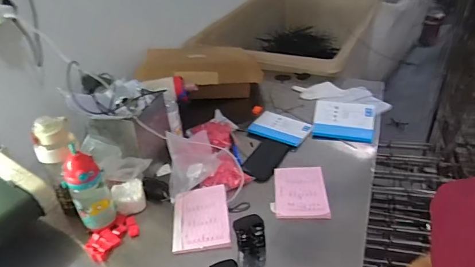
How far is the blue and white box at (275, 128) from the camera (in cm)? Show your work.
Edges: (253, 120), (306, 137)
True size across the line of sight: about 16.9 cm
Apparent size = sqrt((306 - 253)^2 + (137 - 120)^2) = 56 px
Focal length: about 380 px
Distance from the camera = focal length * true size / apparent size = 380 * 16.9 / 56 = 114.7 cm
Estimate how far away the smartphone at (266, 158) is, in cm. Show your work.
Edges: (283, 143), (255, 180)
True size across the line of sight: about 12.8 cm
Apparent size = sqrt((283 - 255)^2 + (180 - 143)^2) = 46 px
Distance from the camera = focal length * true size / apparent size = 380 * 12.8 / 46 = 105.7 cm
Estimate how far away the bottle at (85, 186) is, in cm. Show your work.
Edges: (68, 145), (111, 223)
True size across the line of sight: about 20.1 cm
Apparent size = sqrt((111 - 68)^2 + (223 - 145)^2) = 89 px
Distance from the camera = focal length * true size / apparent size = 380 * 20.1 / 89 = 85.8 cm
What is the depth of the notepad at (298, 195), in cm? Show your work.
Edges: (273, 211), (330, 210)
True size across the line of sight: about 14.0 cm
Apparent size = sqrt((330 - 273)^2 + (211 - 210)^2) = 57 px
Distance from the camera = focal length * true size / apparent size = 380 * 14.0 / 57 = 93.3 cm
